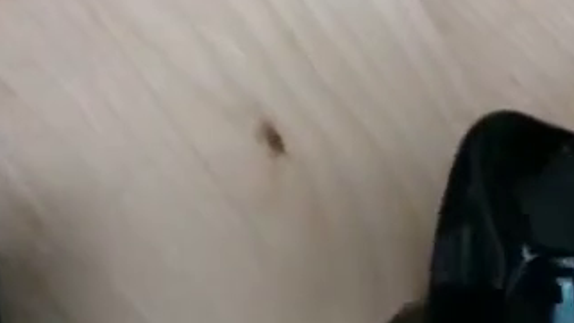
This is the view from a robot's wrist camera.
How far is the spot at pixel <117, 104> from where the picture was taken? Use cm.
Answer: 11.3 centimeters
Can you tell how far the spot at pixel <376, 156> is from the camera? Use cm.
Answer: 10.7 centimeters
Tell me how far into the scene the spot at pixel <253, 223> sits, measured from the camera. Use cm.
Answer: 11.2 centimeters
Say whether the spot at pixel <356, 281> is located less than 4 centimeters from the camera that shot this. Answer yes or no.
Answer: No
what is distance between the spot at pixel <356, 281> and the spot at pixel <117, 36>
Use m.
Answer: 0.061 meters
